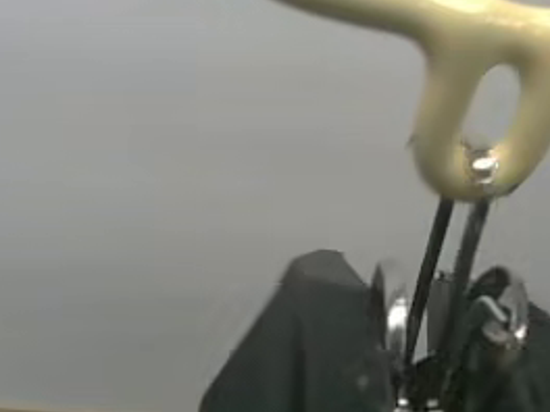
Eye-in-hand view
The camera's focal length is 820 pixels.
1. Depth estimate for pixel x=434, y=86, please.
8.8 centimetres
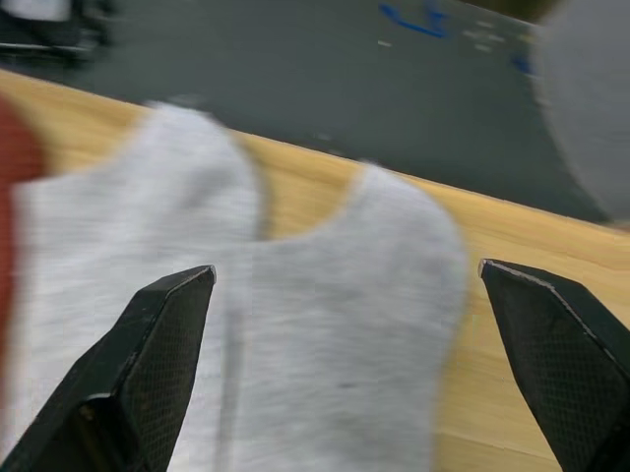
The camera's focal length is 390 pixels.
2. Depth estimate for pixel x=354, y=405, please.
15.5 centimetres
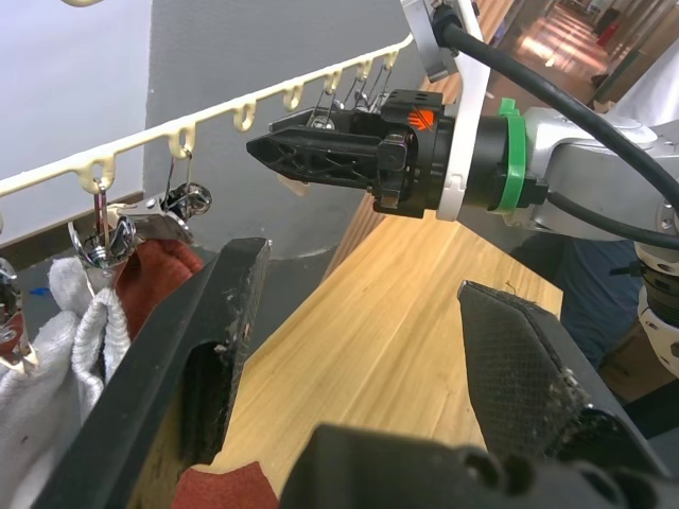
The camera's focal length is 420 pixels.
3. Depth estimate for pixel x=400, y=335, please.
45.5 centimetres
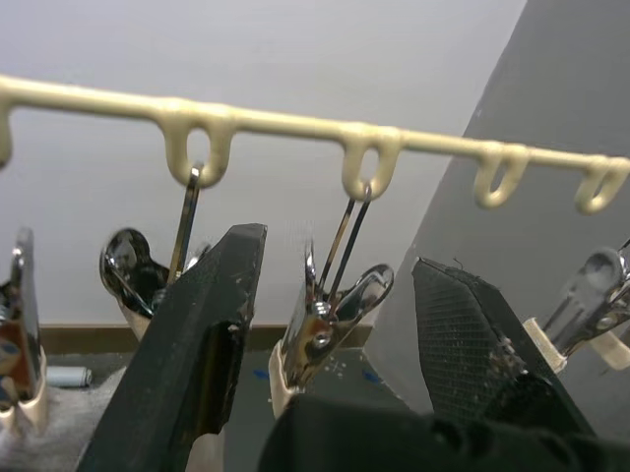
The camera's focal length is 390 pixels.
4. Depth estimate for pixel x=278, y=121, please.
11.2 centimetres
